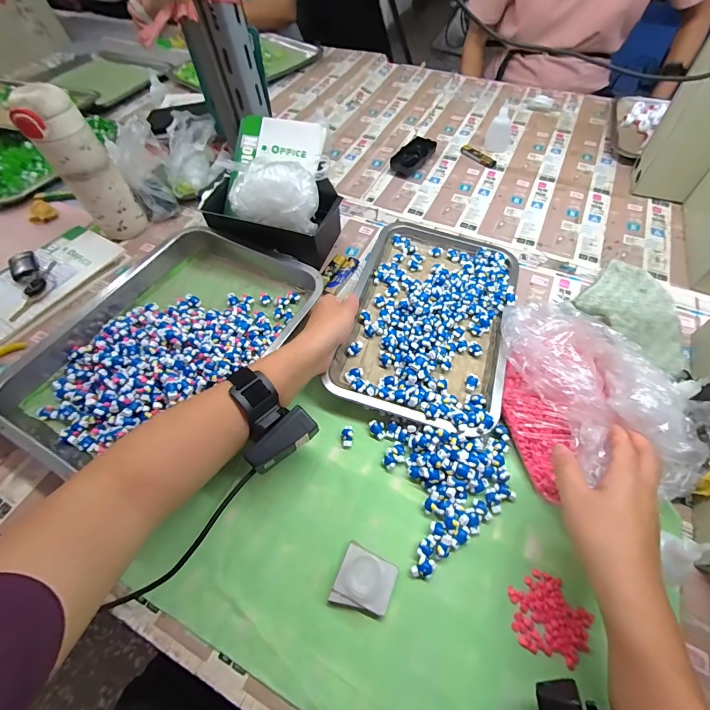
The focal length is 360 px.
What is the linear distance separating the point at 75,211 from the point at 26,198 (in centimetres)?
12.8

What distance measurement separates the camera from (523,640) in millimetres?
311

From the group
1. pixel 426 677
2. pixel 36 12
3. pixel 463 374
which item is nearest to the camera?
pixel 426 677

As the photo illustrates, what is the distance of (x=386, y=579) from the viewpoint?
0.33m

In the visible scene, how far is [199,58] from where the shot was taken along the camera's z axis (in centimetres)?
52.4

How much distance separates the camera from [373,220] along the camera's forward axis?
0.62m

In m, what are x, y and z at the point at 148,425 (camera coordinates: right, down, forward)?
(-0.172, 0.058, 0.318)

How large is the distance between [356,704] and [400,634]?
5.7 cm

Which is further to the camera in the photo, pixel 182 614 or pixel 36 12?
pixel 36 12

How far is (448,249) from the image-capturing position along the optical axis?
0.55 m

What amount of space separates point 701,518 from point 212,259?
27.30 inches

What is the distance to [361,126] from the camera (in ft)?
2.65

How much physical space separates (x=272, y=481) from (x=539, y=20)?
4.026ft

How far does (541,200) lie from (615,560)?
0.59 metres

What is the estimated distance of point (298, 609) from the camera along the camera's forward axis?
13.18 inches

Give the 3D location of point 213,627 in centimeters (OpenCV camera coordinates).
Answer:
(-12.2, 23.6, 33.6)

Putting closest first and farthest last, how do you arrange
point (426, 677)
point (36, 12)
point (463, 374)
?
point (426, 677) < point (463, 374) < point (36, 12)

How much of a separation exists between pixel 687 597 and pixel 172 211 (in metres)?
0.82

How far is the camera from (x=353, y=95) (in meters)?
0.86

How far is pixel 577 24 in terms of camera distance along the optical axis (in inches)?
33.11

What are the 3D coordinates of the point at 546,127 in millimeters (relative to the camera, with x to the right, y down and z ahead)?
(424, -503, 758)

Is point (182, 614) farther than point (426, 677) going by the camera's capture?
Yes

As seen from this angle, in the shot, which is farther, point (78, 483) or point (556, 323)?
point (556, 323)
